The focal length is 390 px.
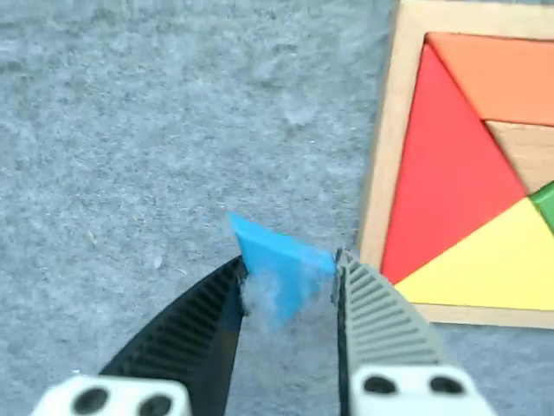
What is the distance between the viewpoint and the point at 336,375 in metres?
0.191

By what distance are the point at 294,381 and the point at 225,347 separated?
0.106 meters

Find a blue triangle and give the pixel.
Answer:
(281, 264)

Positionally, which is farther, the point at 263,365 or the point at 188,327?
the point at 263,365

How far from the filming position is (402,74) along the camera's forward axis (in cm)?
13.2

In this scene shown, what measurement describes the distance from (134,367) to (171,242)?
90 mm

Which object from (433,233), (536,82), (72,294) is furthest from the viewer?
(72,294)

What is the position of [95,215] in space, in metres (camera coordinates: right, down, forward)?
(-0.076, 0.003, 0.165)

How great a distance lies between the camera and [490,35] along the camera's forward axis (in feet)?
0.417

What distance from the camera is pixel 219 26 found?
0.448 ft

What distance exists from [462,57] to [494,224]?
0.063 meters

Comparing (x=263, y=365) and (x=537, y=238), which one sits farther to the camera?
(x=263, y=365)

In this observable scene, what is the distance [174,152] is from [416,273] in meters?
0.109

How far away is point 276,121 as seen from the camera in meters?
0.148

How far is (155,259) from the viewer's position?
17.2cm

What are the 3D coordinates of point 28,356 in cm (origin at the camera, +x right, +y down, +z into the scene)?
(-12.4, 7.4, 19.5)

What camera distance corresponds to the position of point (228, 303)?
112 mm

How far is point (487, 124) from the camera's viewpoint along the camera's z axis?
137 mm
